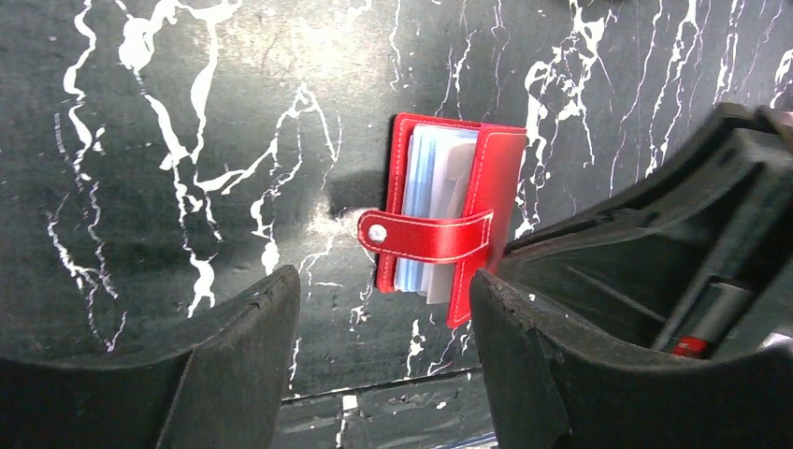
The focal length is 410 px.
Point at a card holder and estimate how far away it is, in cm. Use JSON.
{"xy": [464, 240], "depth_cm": 19.5}
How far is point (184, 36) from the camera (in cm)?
17.2
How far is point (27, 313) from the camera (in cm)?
17.5
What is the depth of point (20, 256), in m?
0.169
